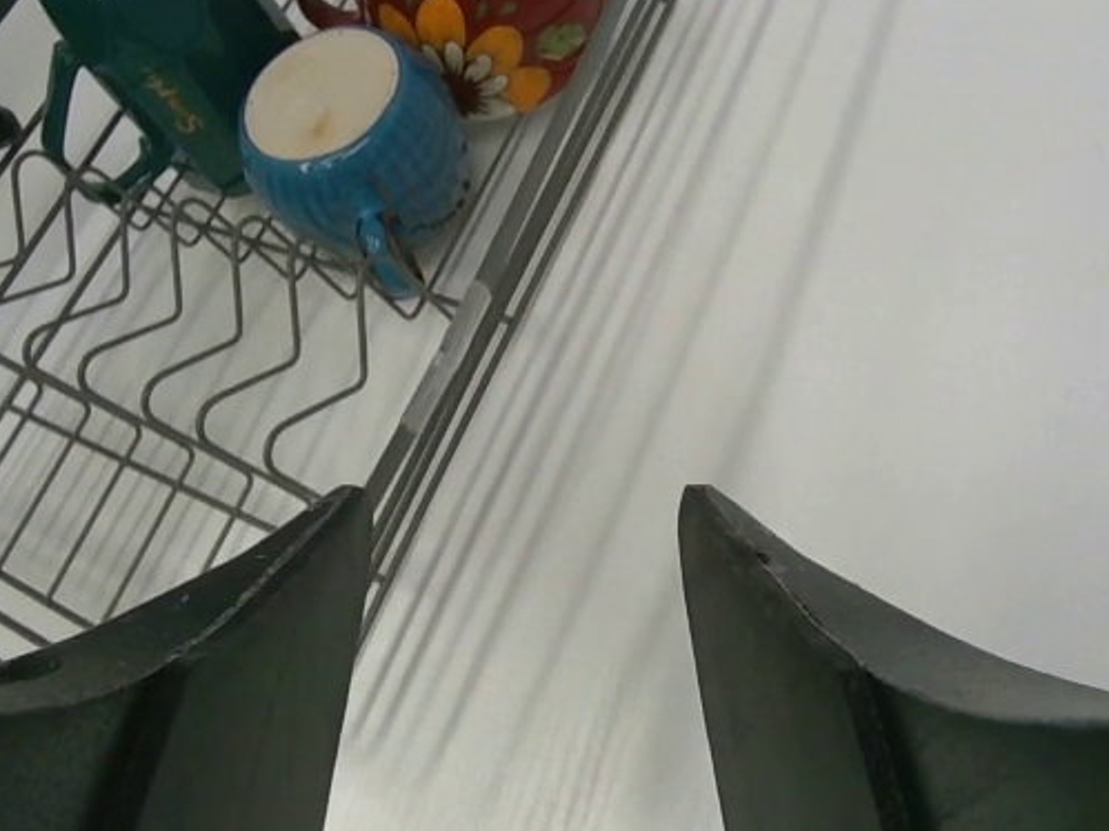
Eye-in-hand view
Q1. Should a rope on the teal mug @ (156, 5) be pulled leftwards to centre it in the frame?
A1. no

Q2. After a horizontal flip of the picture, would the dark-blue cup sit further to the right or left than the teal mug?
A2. left

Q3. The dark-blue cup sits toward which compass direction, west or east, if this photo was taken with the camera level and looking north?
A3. west

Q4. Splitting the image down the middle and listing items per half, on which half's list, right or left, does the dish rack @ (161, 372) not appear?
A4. right

